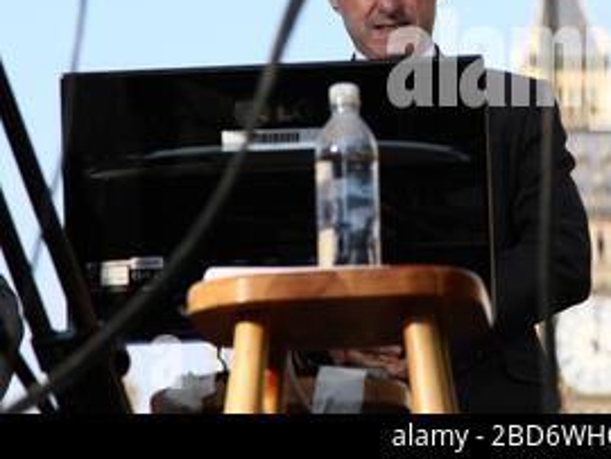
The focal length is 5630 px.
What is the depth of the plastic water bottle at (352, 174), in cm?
850.0
